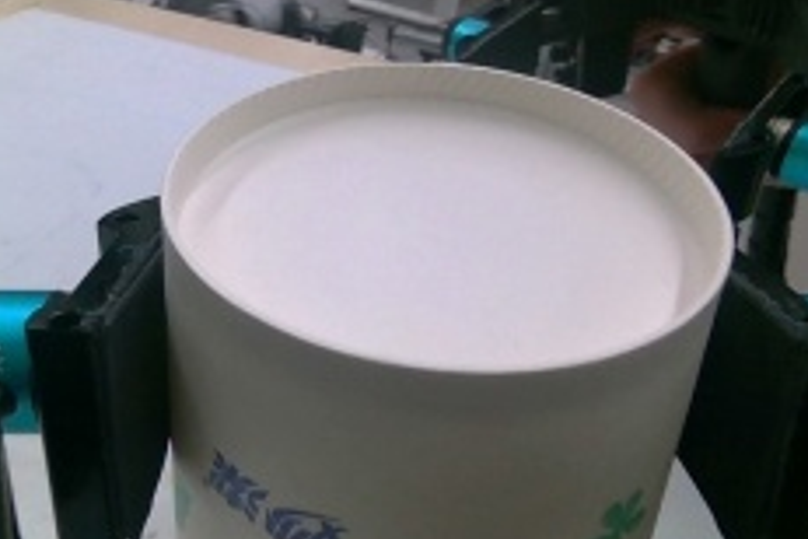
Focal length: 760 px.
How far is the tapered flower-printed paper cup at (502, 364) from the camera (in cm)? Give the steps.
Actual size: about 5.2 cm
Edge pixels: (173, 364), (697, 364)
Size in the image = 697 - 173 = 524 px
Distance from the camera = focal length * actual size / size in the image = 760 * 5.2 / 524 = 7.5 cm
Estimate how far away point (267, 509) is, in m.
0.08
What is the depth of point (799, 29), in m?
0.20
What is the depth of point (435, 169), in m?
0.09
